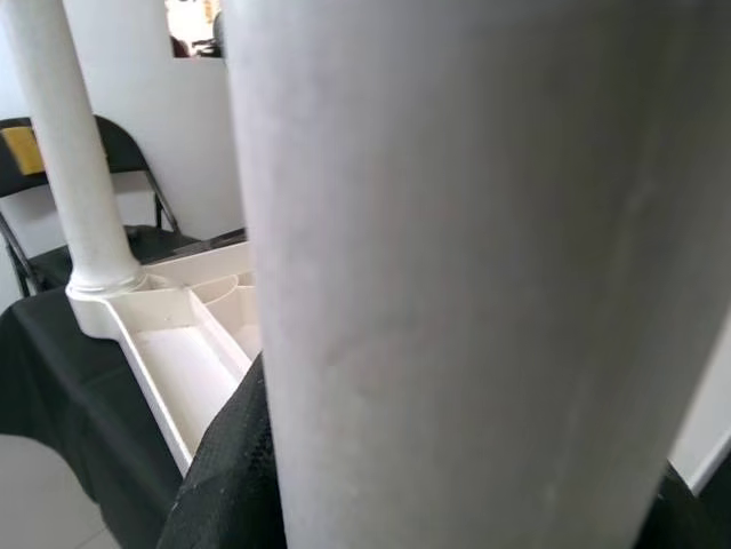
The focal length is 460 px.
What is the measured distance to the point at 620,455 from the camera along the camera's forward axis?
0.061 metres

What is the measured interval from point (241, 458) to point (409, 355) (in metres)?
0.028

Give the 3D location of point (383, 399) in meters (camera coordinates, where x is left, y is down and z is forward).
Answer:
(-0.002, 0.016, 0.057)

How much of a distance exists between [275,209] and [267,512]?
0.131 ft

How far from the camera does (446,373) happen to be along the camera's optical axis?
5.4 centimetres

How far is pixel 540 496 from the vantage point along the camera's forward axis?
62 millimetres

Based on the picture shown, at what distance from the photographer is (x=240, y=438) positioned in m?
0.065

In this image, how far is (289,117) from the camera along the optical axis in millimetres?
48

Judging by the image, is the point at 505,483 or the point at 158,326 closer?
the point at 505,483

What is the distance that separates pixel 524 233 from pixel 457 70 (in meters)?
0.017

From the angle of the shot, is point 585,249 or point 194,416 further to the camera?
point 194,416

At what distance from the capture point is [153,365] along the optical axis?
26.7 centimetres

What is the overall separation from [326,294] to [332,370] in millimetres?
10

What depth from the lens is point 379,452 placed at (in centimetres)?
6.0

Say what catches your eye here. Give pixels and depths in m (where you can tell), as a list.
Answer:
- folding chair (22, 149)
- leg (480, 276): 0.049 m

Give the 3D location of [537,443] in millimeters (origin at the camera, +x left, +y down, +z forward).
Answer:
(-22, 22, 58)

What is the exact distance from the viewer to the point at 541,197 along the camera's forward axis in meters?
0.046
